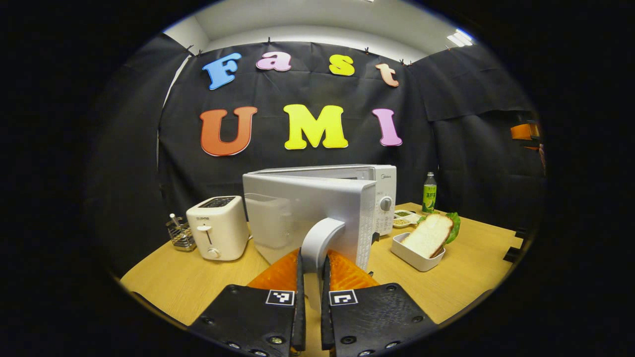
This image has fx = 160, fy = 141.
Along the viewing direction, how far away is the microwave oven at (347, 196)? 124mm
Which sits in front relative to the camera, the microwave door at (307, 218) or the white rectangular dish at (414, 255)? The microwave door
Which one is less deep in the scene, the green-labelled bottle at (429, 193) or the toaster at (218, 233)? The toaster
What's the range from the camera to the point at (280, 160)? 737mm
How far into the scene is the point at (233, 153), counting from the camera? 669mm
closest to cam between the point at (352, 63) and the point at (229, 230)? The point at (229, 230)
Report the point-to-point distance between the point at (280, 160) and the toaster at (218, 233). 513mm
